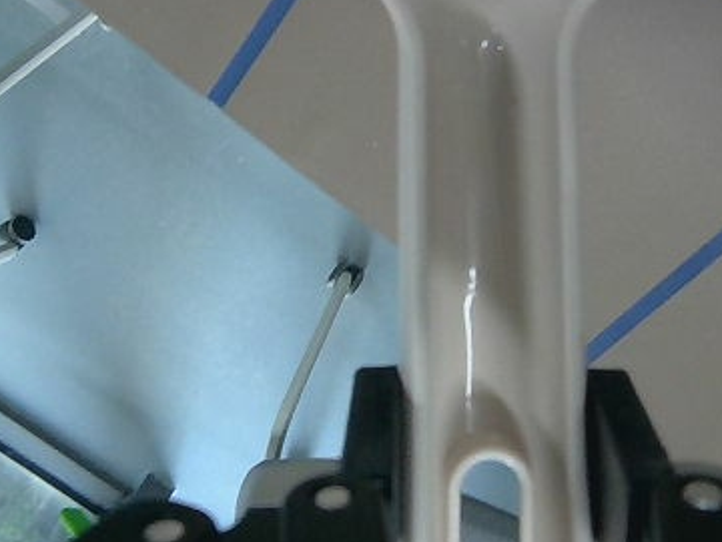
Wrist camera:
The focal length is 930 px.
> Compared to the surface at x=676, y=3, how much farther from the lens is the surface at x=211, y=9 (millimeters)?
56
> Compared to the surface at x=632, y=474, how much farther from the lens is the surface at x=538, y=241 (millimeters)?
38
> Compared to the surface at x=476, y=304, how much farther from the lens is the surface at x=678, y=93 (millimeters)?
230
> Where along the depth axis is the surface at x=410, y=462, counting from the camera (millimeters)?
140
